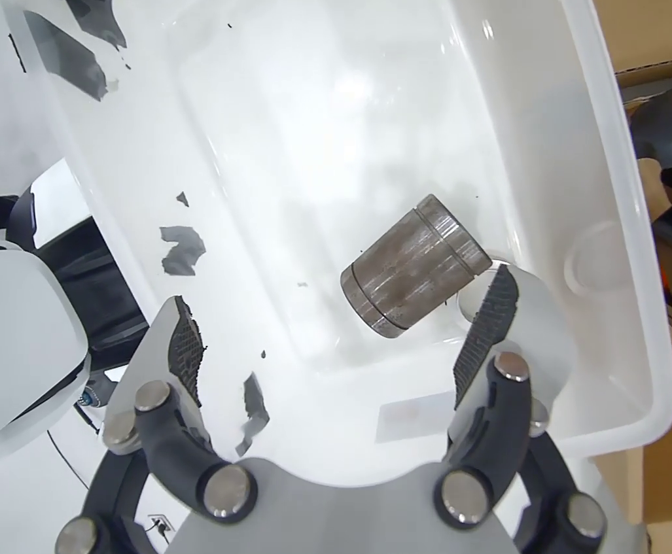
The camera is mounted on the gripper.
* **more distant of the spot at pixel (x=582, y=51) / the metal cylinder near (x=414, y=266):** metal cylinder near (x=414, y=266)
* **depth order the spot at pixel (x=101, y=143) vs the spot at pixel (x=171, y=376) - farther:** spot at pixel (x=101, y=143)
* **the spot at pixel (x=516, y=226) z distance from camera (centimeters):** 18
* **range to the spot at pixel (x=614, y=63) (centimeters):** 14
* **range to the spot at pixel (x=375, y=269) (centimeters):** 17
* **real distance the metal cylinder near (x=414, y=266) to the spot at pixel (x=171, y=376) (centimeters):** 11
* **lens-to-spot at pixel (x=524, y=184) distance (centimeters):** 17
